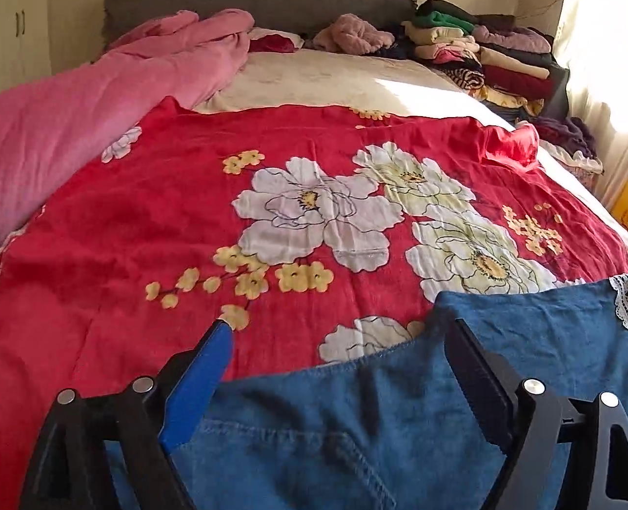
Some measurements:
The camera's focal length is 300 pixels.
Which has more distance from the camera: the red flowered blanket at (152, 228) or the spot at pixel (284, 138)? The spot at pixel (284, 138)
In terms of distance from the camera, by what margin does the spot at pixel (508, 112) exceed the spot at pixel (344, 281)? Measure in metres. 1.084 m
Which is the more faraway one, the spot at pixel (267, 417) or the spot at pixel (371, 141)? The spot at pixel (371, 141)
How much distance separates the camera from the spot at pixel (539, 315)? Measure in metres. 0.200 m
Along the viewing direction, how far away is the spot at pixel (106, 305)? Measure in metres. 0.208 m
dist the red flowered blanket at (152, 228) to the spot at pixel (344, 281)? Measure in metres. 0.184 m
